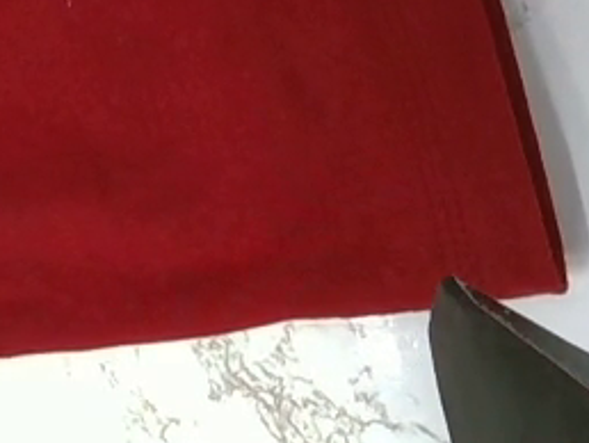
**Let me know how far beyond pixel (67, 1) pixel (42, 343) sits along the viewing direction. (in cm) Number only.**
4.8

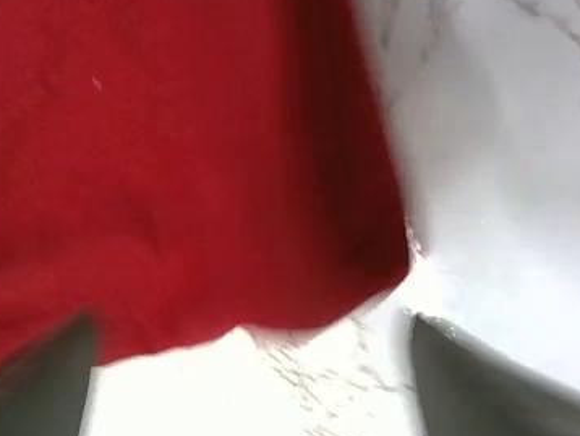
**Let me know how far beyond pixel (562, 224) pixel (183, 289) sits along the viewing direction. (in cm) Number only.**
6.2

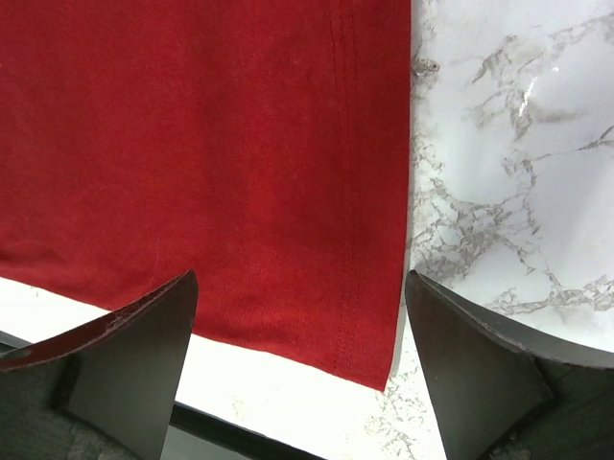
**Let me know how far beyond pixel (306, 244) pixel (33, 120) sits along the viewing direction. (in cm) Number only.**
3.0

